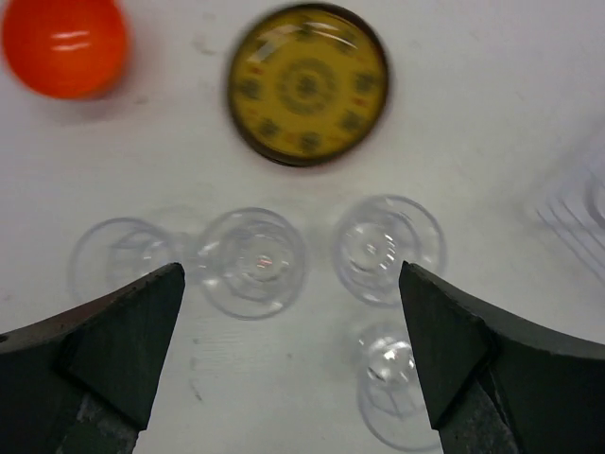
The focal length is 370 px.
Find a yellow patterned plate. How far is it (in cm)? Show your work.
Location: (307, 92)
Edge pixels: (228, 85), (388, 85)
Size in pixels = 388 - 228 = 160 px
Physical size ~ 14.8 cm
Depth = focal length * physical size / size in pixels = 370 * 14.8 / 160 = 34.2 cm
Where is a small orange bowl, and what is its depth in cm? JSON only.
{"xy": [63, 46], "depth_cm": 34.5}
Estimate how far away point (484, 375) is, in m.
0.082
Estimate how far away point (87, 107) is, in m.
0.368
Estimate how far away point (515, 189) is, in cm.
35.4
